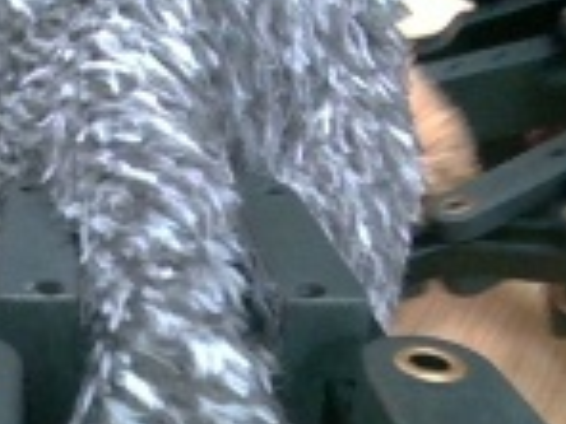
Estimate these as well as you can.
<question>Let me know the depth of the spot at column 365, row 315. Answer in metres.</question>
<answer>approximately 0.085 m</answer>
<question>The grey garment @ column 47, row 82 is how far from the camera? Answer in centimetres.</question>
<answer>approximately 10.2 cm</answer>
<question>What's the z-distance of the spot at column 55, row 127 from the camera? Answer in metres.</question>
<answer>approximately 0.098 m</answer>
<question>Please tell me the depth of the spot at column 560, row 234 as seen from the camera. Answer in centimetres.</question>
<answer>approximately 18.0 cm</answer>
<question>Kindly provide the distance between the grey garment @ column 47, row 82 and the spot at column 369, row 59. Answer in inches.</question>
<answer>approximately 1.8 in</answer>
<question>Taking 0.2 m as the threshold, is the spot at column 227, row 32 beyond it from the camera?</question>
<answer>no</answer>
